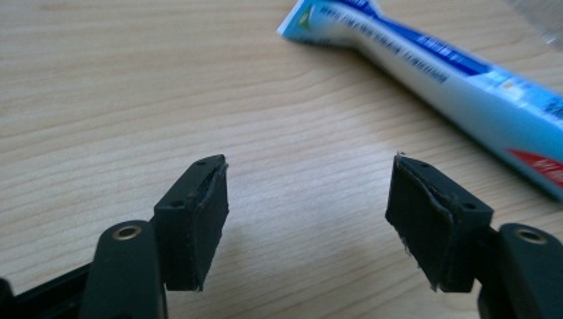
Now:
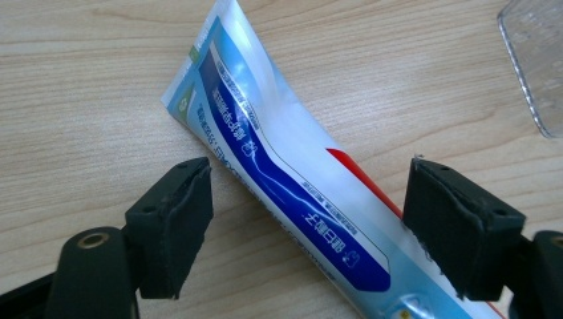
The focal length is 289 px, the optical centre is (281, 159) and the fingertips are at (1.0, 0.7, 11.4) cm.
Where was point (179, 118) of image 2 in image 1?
[298, 34]
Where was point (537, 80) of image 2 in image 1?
[548, 23]
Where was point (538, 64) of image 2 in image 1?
[547, 14]
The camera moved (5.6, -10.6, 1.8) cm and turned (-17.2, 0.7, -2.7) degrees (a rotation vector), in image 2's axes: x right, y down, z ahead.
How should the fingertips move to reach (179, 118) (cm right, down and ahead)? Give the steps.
Match in image 1: (298, 34)
Lens distortion: small
With the camera's turn undone = (298, 34) rotated by (17.2, -0.7, 2.7) degrees = (307, -87)
Parallax in y = -87 − 118 = -205 px
Pixels from centre = -87 − 159 = -246 px
Depth = (focal length × move down − pixels from centre × move ahead) ÷ parallax = (289 × (-10.6) − (-246) × 1.8) ÷ (-205) = (-3063.4 − (-442.8)) ÷ (-205) = -2620.6 ÷ (-205) = 12.8 cm
Right of the camera = (x − centre x) × depth ÷ focal length = (179 − 281) × 12.8 ÷ 289 = -4.5 cm
Down from the camera = (y − centre y) × depth ÷ focal length = (118 − 159) × 12.8 ÷ 289 = -1.8 cm
From the fingertips = (right, down, depth) − fingertips = (-4.5, -1.8, 12.8) − (1.0, 0.7, 11.4) = (-5.5, -2.5, 1.4) cm
Between the fingers? no
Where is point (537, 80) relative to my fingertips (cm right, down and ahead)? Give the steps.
Match in image 1: (548, 23)
Lens distortion: small
With the camera's turn undone = (548, 23) rotated by (17.2, -0.7, 2.7) degrees = (607, -85)
Parallax in y = -85 − 80 = -165 px
Pixels from centre = -85 − 159 = -244 px
Depth = (focal length × move down − pixels from centre × move ahead) ÷ parallax = (289 × (-10.6) − (-244) × 1.8) ÷ (-165) = (-3063.4 − (-439.2)) ÷ (-165) = -2624.2 ÷ (-165) = 15.9 cm
Right of the camera = (x − centre x) × depth ÷ focal length = (537 − 281) × 15.9 ÷ 289 = 14.1 cm
Down from the camera = (y − centre y) × depth ÷ focal length = (80 − 159) × 15.9 ÷ 289 = -4.3 cm
From the fingertips = (right, down, depth) − fingertips = (14.1, -4.3, 15.9) − (1.0, 0.7, 11.4) = (13.1, -5.0, 4.5) cm
Between the fingers? no
